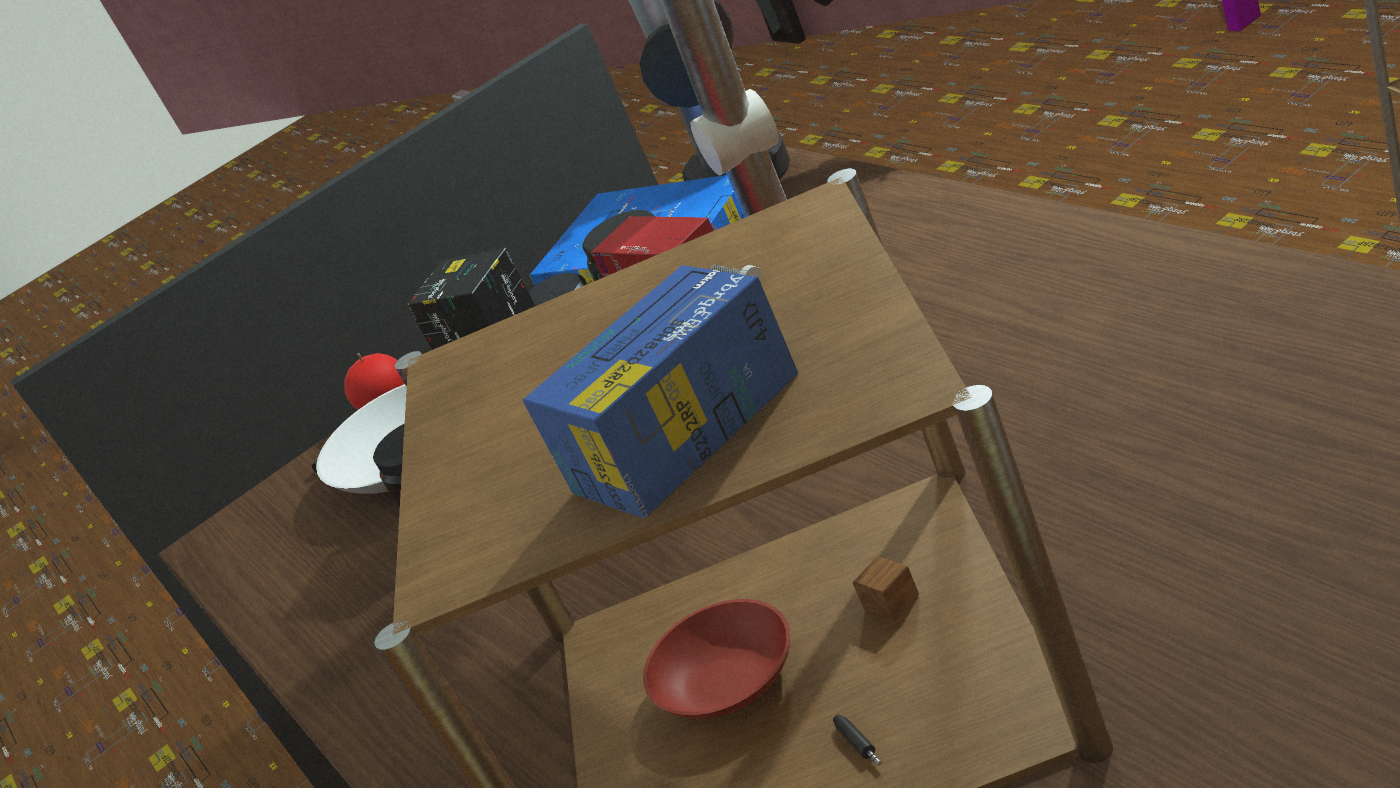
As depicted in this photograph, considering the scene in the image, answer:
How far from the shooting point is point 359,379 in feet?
5.37

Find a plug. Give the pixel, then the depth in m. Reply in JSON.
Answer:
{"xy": [855, 738], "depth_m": 1.003}

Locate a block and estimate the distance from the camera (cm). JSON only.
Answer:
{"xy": [886, 588], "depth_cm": 108.1}

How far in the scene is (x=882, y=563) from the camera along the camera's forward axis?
110.4cm

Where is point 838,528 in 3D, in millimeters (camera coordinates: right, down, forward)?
(109, 106, 1204)

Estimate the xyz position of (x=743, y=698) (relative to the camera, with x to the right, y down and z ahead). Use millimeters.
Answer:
(30, 208, 1048)

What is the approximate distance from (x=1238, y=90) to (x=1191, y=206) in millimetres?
470

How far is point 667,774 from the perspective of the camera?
1.05 metres

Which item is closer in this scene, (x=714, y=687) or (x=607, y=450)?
(x=607, y=450)

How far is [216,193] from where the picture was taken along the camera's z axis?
219.87 inches

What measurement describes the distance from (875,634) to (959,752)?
0.446ft

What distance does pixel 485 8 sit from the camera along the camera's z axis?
203.49 inches

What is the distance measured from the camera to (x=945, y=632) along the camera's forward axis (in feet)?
3.50

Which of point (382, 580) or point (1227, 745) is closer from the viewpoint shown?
point (1227, 745)

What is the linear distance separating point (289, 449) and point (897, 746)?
1.23 meters

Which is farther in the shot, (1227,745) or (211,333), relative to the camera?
(211,333)

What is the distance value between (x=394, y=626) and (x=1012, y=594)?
1.483 feet

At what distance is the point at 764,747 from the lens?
104.1 cm

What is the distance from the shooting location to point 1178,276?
1.32 metres
